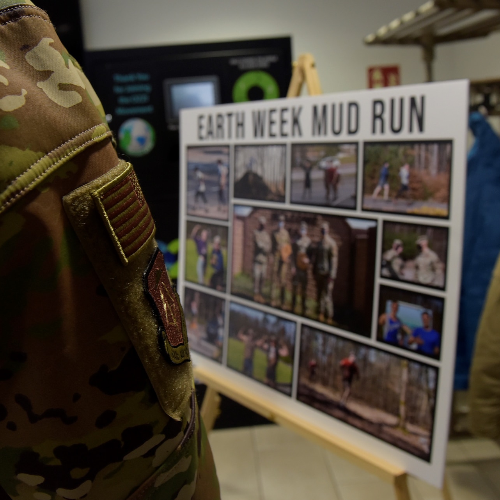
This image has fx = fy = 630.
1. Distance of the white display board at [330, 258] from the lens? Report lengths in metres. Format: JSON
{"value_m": 1.08}
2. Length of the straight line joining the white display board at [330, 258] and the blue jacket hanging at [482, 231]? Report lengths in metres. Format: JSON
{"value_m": 0.51}
